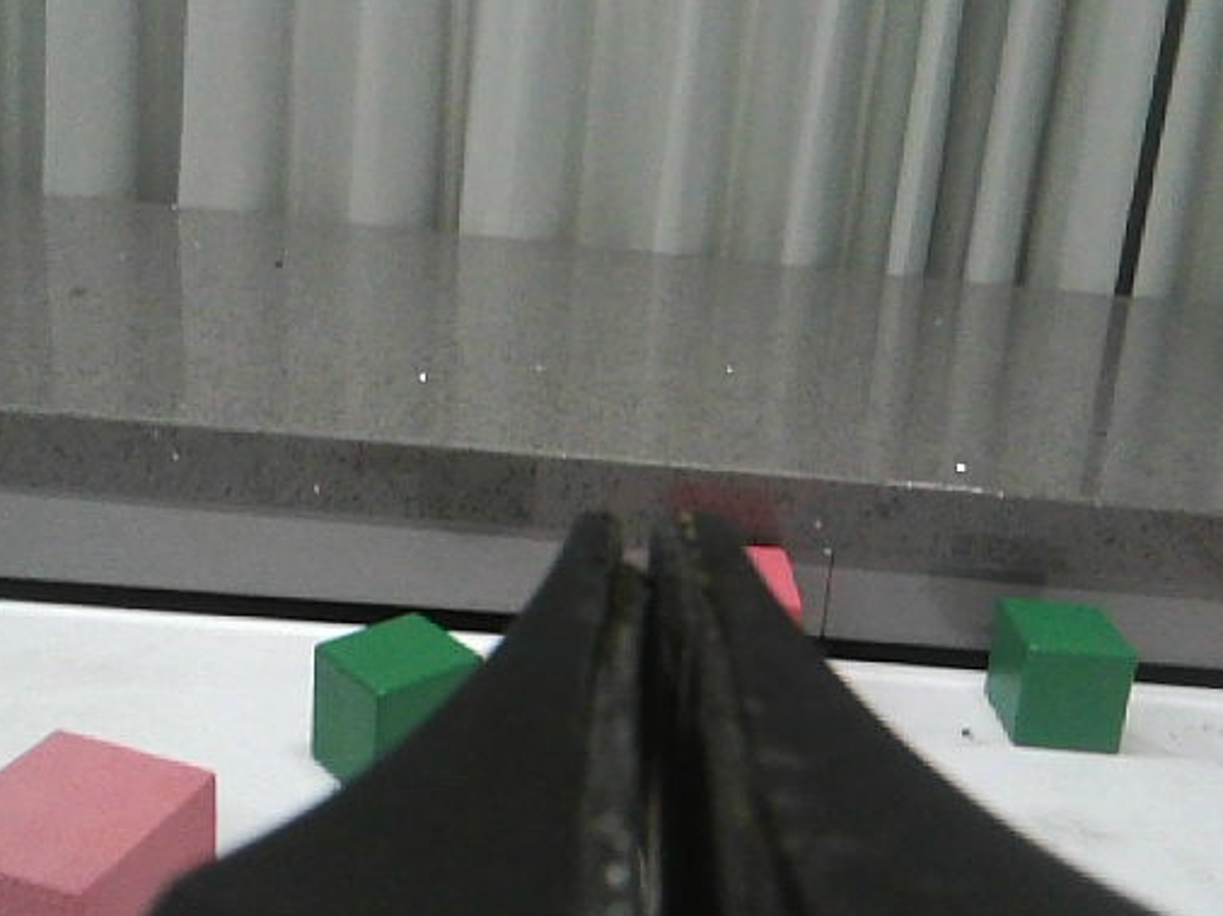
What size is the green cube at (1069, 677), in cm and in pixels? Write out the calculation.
True size ≈ 6.2 cm
Edges: (989, 665), (1130, 686)
Apparent size = √((1130 − 989)² + (686 − 665)²) = 143 px
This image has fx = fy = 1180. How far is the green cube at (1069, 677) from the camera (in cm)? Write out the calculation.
Distance = focal length × true size / apparent size = 1180 × 6.2 / 143 = 51.2 cm
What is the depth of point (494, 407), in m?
0.631
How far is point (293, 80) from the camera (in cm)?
117.3
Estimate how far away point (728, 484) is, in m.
0.575
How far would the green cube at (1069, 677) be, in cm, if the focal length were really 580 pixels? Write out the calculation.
Distance = focal length × true size / apparent size = 580 × 6.2 / 143 = 25.1 cm
